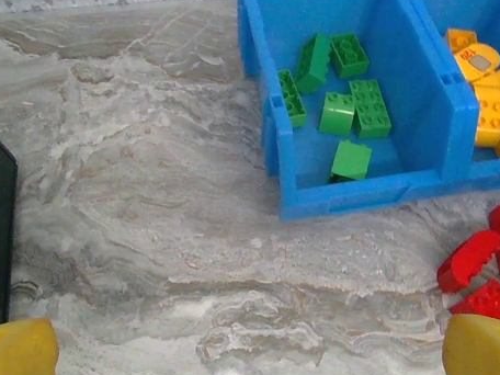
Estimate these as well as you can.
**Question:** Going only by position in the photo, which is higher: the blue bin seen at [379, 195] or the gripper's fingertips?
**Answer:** the blue bin seen at [379, 195]

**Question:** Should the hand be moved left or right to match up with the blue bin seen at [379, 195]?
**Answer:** right

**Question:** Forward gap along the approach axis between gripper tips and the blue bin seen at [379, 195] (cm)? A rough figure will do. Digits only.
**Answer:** 26

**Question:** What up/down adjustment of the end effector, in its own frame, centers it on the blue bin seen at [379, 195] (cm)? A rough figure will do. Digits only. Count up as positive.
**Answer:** -10

